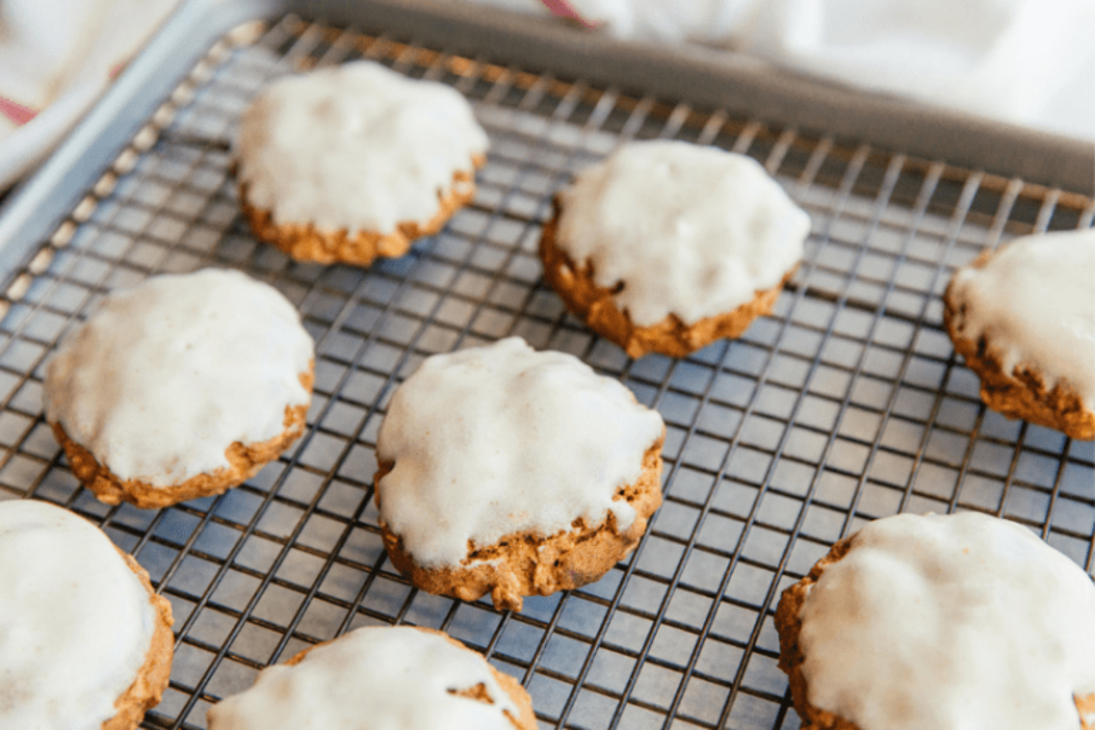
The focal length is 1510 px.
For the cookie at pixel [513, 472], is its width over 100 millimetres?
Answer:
No.
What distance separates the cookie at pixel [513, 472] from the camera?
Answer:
37.0 centimetres.
